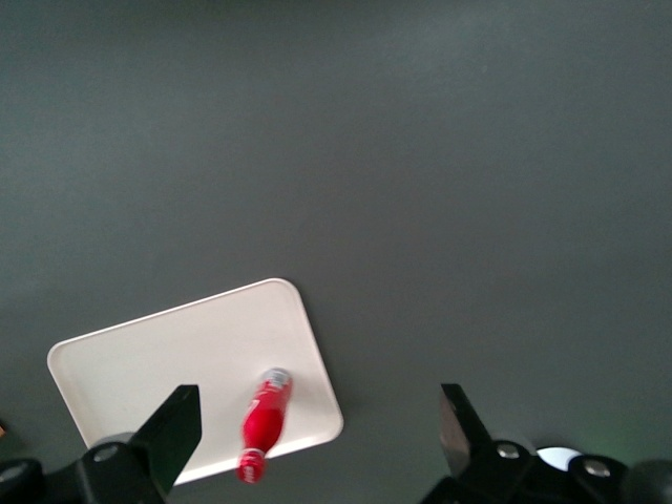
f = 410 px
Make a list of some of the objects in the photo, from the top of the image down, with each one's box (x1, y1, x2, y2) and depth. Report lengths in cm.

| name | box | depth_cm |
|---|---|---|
| white tray | [47, 278, 343, 484] | 57.5 |
| red bottle | [236, 369, 292, 483] | 43.9 |

